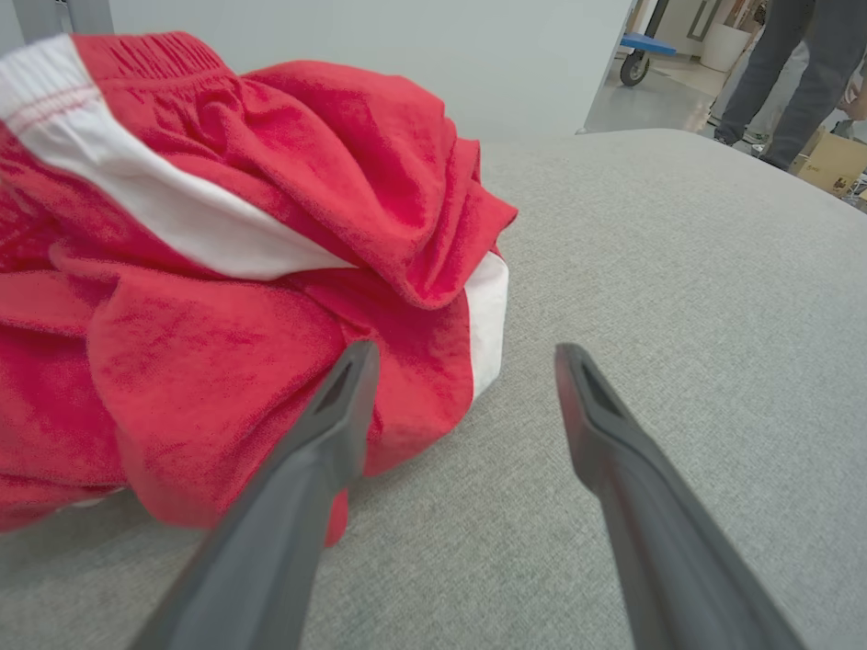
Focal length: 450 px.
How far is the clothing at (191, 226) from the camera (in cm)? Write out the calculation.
Real size: about 13.4 cm
Endpoints: (191, 37), (191, 525)
Size in the image = 525 - 37 = 488 px
Depth = focal length * real size / size in the image = 450 * 13.4 / 488 = 12.4 cm
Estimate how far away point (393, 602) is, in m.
0.145
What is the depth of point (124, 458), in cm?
10.7
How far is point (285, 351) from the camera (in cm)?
12.7
